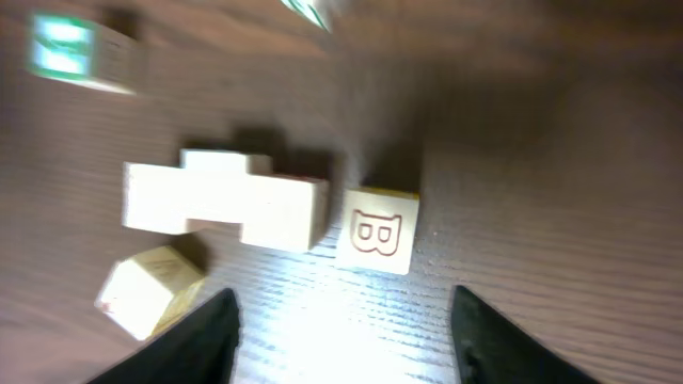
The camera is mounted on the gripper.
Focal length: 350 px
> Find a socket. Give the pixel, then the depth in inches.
not in frame
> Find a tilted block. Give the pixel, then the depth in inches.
(x=149, y=290), 6.4 inches
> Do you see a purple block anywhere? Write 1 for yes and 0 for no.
0
